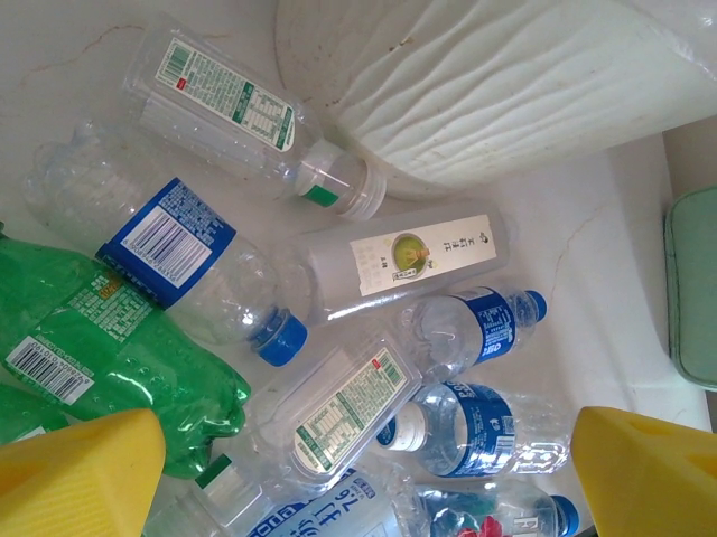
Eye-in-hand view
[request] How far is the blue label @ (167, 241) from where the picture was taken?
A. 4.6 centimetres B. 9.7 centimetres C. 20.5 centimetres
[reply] C
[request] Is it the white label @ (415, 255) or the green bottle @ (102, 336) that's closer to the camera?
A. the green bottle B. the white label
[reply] A
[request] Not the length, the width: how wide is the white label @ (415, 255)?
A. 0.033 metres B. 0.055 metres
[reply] A
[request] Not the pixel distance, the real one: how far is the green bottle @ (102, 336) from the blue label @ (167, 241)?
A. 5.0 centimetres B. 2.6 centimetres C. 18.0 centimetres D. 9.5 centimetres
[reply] A
